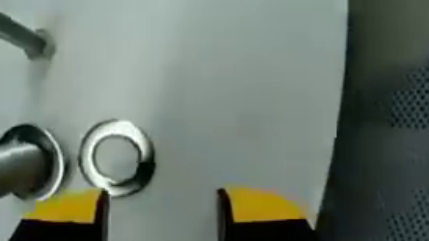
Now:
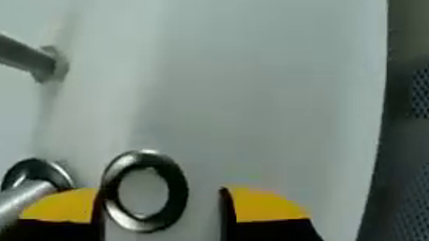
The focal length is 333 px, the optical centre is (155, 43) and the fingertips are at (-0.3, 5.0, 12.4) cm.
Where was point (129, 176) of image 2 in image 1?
[106, 142]
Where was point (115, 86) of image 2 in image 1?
[101, 69]
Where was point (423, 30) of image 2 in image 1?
[399, 36]
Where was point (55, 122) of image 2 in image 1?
[44, 95]
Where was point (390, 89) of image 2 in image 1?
[360, 93]
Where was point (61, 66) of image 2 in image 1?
[50, 47]
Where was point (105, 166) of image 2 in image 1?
[86, 131]
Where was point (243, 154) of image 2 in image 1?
[228, 149]
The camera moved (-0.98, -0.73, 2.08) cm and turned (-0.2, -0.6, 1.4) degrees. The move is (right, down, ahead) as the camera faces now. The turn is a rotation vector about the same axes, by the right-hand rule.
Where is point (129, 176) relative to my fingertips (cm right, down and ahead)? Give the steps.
In image 1: (106, 142)
Lens distortion: too large to triangulate
Estimated depth ≈ 13.4 cm
Right of the camera ≈ -1.1 cm
Down from the camera ≈ 5.7 cm
From the fingertips = (right, down, depth) − fingertips = (-1.1, 5.7, 13.4) − (-0.3, 5.0, 12.4) = (-0.8, 0.7, 1.0) cm
Between the fingers? maybe
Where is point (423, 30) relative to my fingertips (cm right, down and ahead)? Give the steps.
In image 1: (399, 36)
Lens distortion: too large to triangulate
Estimated depth ≈ 14.4 cm
Right of the camera ≈ 15.3 cm
Down from the camera ≈ -0.7 cm
From the fingertips = (right, down, depth) − fingertips = (15.3, -0.7, 14.4) − (-0.3, 5.0, 12.4) = (15.6, -5.7, 2.0) cm
Between the fingers? no
